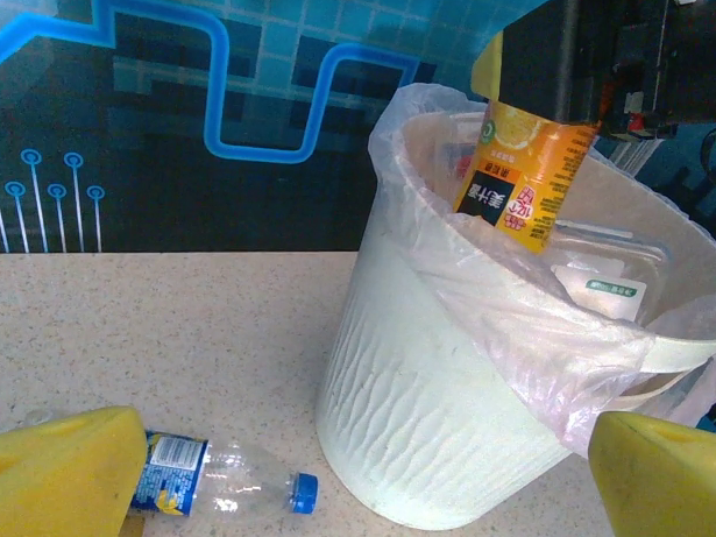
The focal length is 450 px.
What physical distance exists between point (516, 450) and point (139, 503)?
28.0 cm

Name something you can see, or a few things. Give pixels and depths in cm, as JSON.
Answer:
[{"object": "orange bottle", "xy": [517, 186], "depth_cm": 25.5}, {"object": "bin", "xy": [430, 430], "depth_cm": 30.9}, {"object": "blue-capped bottle", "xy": [214, 477], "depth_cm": 34.8}]

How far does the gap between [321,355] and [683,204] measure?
60.3cm

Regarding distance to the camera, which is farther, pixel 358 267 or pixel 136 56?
pixel 136 56

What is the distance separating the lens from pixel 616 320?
8.76 inches

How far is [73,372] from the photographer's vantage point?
430 millimetres

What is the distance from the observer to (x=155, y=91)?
17.95 inches

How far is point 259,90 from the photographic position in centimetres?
49.1

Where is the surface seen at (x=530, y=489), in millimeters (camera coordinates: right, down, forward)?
(183, 235, 479)

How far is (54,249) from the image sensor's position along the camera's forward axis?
52.9cm

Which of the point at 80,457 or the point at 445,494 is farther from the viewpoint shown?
the point at 445,494

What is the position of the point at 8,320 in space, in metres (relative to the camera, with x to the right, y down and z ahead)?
(-0.348, 0.052, 0.449)

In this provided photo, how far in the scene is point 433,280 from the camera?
0.250 meters

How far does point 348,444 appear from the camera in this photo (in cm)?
39.0

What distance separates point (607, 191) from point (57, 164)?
0.545 metres

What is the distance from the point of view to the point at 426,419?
305mm

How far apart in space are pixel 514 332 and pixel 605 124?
0.387 ft
